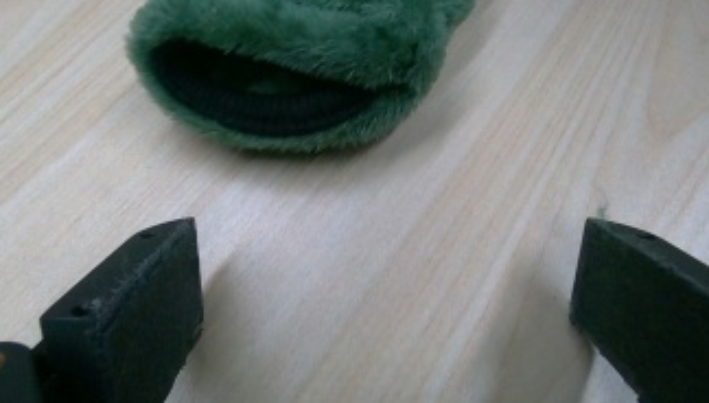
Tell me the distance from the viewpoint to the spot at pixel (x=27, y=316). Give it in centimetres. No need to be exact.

10 centimeters.

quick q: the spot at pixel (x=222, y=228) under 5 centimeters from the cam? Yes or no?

No.

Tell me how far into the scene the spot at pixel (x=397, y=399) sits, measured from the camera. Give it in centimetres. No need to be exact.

10 centimeters.

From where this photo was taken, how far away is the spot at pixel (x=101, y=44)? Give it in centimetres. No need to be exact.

13 centimeters.

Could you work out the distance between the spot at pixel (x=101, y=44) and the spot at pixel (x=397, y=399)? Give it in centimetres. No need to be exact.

12 centimeters.

